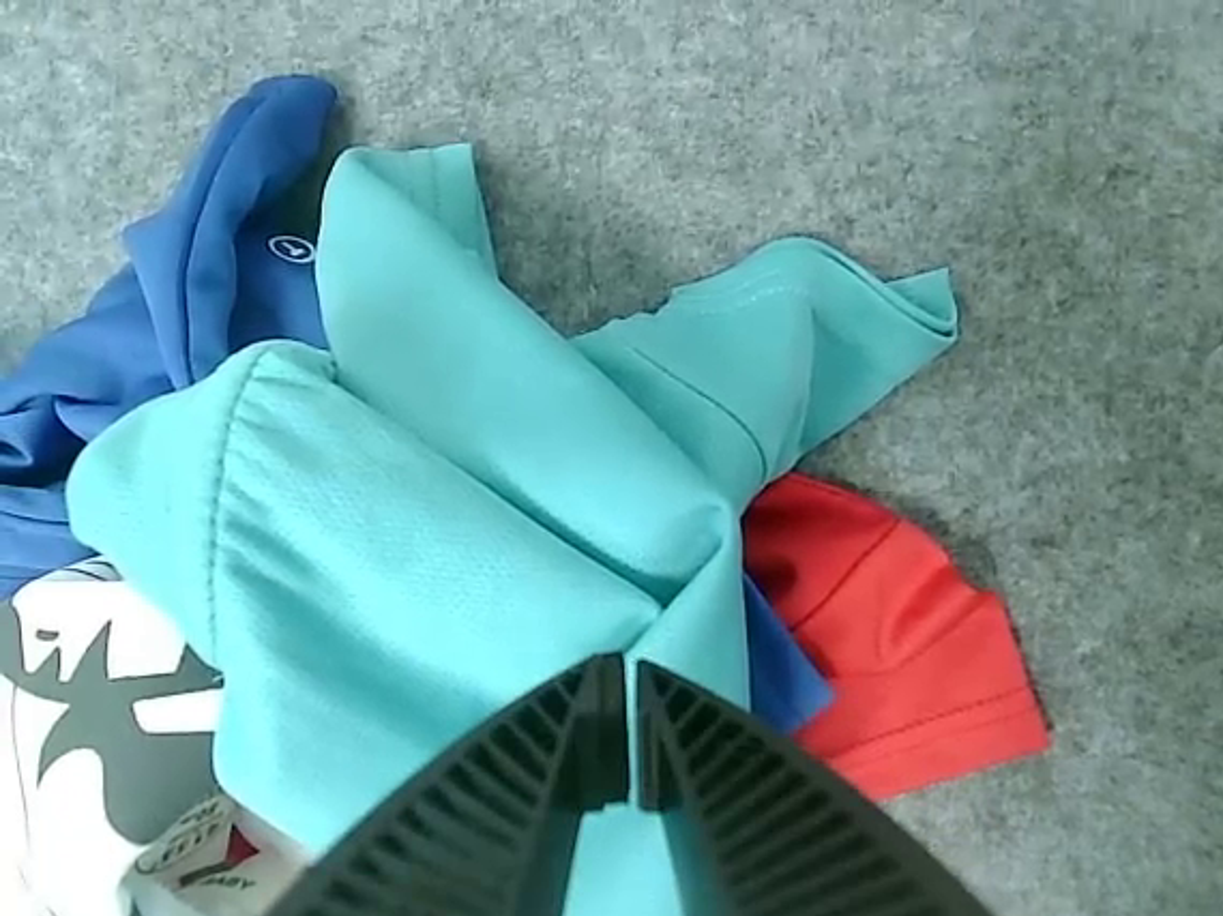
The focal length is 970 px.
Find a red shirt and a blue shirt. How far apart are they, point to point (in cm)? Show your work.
Red shirt: at (902, 653), depth: about 25.0 cm
Blue shirt: at (194, 279), depth: about 23.5 cm
Difference across the image: about 19.7 cm
Depth difference = 25.0 - 23.5 = 1.5 cm
Total distance = sqrt(difference across the image^2 + depth difference^2) = sqrt(19.7^2 + 1.5^2) = 19.8 cm
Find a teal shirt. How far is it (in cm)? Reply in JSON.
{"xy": [428, 515], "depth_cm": 16.9}
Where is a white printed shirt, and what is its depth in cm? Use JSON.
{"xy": [97, 754], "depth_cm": 18.2}
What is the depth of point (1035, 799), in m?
0.266
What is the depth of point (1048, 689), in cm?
26.4
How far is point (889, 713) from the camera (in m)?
0.264
